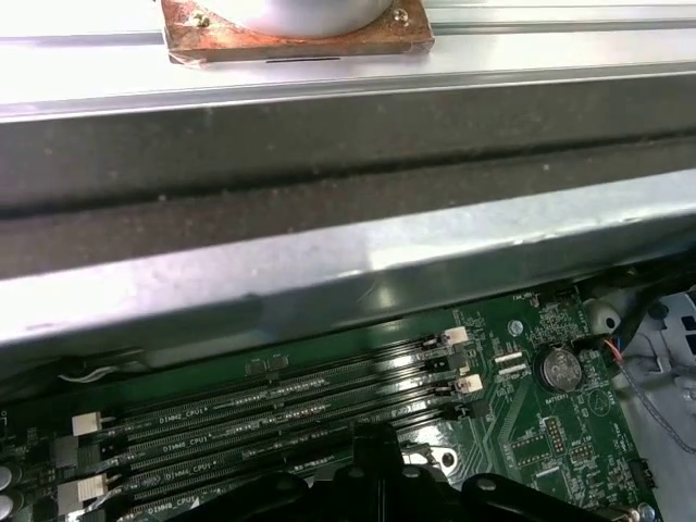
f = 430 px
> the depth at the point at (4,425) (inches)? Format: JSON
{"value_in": 6.1}
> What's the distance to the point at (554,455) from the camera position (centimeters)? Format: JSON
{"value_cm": 19.5}
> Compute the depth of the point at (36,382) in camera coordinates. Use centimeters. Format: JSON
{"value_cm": 14.1}
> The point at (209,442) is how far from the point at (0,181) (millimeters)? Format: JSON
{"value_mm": 153}
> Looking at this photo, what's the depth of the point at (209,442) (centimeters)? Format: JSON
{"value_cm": 16.5}
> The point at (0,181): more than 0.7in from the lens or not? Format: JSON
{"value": true}
